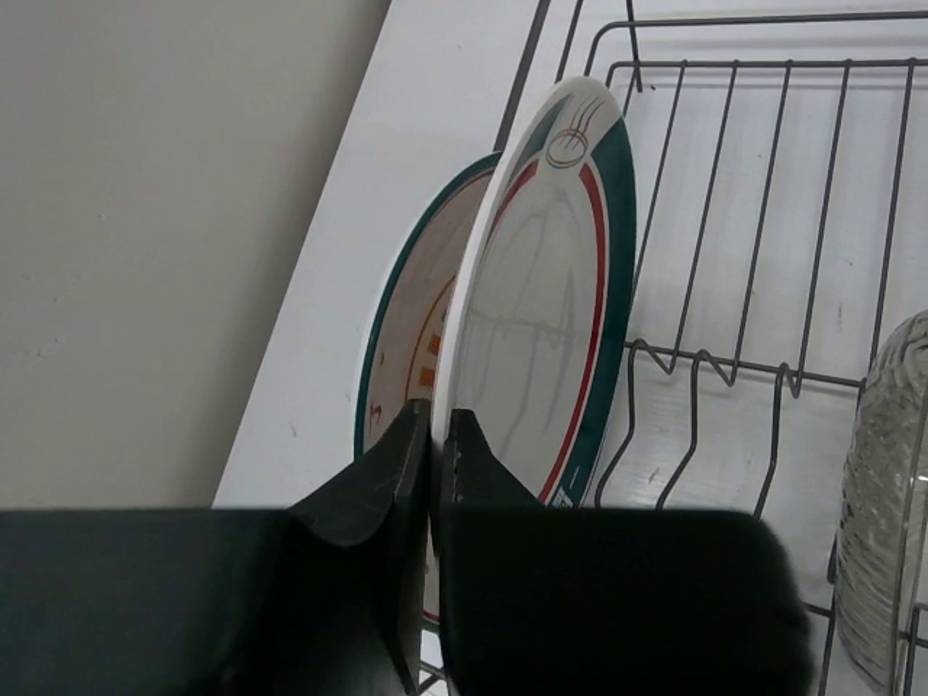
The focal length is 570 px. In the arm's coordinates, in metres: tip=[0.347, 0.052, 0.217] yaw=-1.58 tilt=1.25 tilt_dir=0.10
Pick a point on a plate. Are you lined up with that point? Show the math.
Plate: at (529, 355)
Going straight down, the gripper lands at: (560, 496)
Offset right in the image ≈ 0.016 m (measured in the arm's xy plane; from this camera angle, the point appears left of the landing spot)
Offset up in the image ≈ 0.030 m
Image right, in the arm's axes = (cos(yaw), sin(yaw)) = (cos(-1.58), sin(-1.58)) = (-0.009, -1.000)
Image up, in the arm's axes = (-sin(yaw), cos(yaw)) = (1.000, -0.009)
Move = offset right * image right + offset up * image up = 0.016 * (-0.009, -1.000) + 0.030 * (1.000, -0.009) = (0.030, -0.016) m
Target = tip + move = (0.347, 0.052) + (0.030, -0.016) = (0.377, 0.036) m
Distance to move = sqrt(0.030^2 + (-0.016)^2) = 0.034 m
Lined up (within 0.02 m)? 0.034 >= 0.02, so no
